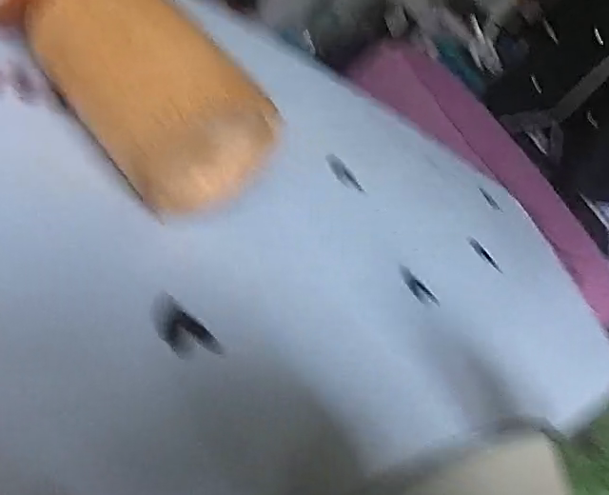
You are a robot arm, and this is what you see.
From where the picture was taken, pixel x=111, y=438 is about 0.20 m away.
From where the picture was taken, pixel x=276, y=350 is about 0.29 m away.
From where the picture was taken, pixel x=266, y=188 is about 0.40 m away.
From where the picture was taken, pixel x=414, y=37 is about 1.65 m away.
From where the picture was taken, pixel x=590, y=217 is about 0.95 m away.
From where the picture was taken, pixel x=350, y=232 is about 0.43 m away.
